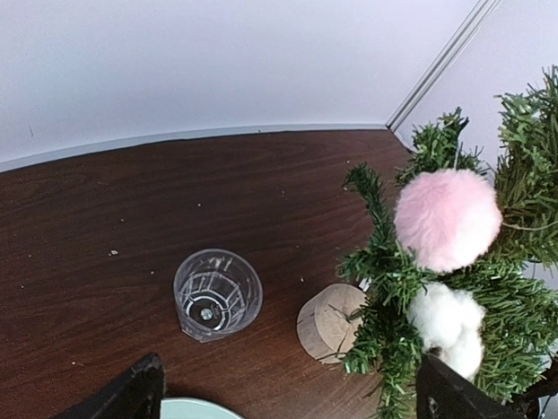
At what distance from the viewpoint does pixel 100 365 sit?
0.25 m

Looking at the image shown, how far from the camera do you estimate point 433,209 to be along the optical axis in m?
0.14

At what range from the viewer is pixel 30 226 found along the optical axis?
0.30 m

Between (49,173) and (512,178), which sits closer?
(512,178)

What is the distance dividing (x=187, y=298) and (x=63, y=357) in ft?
0.53

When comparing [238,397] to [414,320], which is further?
[238,397]

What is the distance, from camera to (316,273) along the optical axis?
16.73 inches

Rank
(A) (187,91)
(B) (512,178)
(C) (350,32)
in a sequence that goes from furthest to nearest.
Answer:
(C) (350,32) → (A) (187,91) → (B) (512,178)

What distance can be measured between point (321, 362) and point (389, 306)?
0.20m

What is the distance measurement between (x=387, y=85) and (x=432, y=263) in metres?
0.66

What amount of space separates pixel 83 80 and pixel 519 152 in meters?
0.47

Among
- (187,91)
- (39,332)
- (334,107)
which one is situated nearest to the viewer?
(39,332)

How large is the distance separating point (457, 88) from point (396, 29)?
10.60 inches

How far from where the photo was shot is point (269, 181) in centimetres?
49.9

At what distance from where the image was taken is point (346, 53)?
534 mm

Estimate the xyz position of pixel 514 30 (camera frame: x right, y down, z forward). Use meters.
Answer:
(0.566, -0.444, 0.489)

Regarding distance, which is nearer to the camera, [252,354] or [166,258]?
[252,354]

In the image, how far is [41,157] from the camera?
35.7 cm

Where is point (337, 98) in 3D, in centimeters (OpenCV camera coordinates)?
(13.0, -25.0, 63.7)

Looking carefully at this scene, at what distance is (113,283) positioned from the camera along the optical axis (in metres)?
0.31

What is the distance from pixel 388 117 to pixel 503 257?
0.74 metres

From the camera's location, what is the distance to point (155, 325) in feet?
0.99

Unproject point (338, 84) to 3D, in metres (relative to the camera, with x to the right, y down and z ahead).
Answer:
(0.126, -0.268, 0.603)
